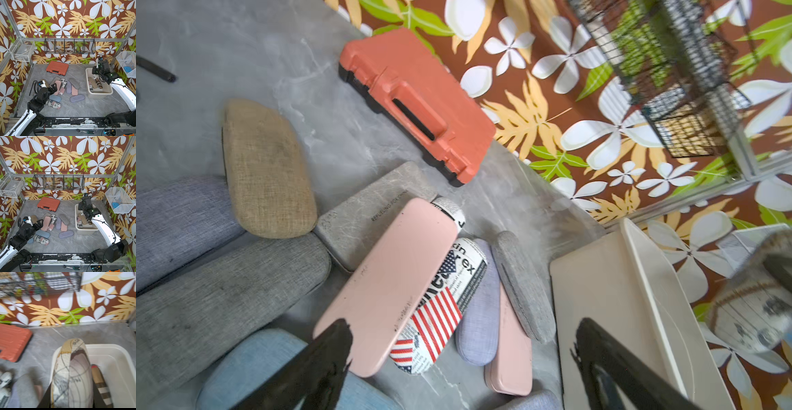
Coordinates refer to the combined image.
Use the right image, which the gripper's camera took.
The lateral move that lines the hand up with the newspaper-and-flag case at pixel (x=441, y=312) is 23 millimetres left.
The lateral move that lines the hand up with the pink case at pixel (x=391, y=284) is 70 millimetres left.
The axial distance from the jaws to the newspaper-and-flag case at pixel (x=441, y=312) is 120 millimetres.
